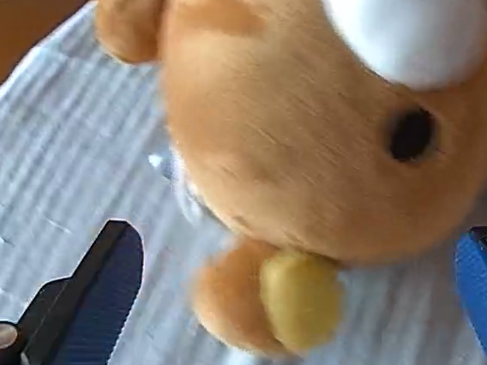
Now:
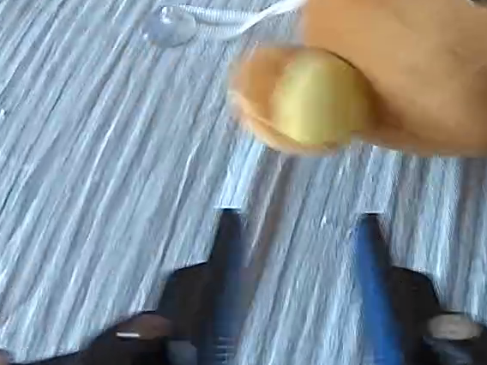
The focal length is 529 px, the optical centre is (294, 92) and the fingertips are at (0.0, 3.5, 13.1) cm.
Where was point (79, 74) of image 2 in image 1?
[82, 203]
